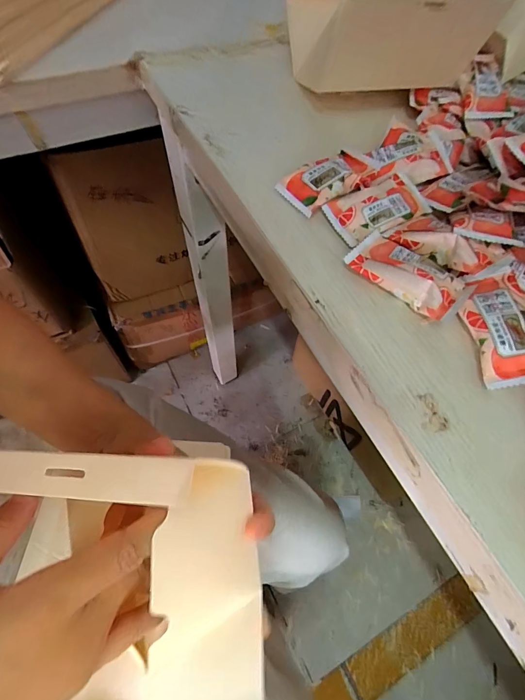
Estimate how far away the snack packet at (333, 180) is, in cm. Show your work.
Edges: (288, 202), (366, 156)
Physical size ~ 6.8 cm
Size in the image = sqrt((366 - 288)**2 + (202 - 156)**2) = 91 px
Focal length ~ 350 px
Distance from the camera = focal length * physical size / size in the image = 350 * 6.8 / 91 = 26.2 cm
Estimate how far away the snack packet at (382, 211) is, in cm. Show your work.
Edges: (333, 228), (417, 188)
Physical size ~ 6.6 cm
Size in the image = sqrt((417 - 333)**2 + (228 - 188)**2) = 93 px
Distance from the camera = focal length * physical size / size in the image = 350 * 6.6 / 93 = 24.8 cm
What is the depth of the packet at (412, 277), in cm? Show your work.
Edges: (358, 245), (453, 306)
Physical size ~ 7.1 cm
Size in the image = sqrt((453 - 358)**2 + (306 - 245)**2) = 113 px
Distance from the camera = focal length * physical size / size in the image = 350 * 7.1 / 113 = 22.0 cm
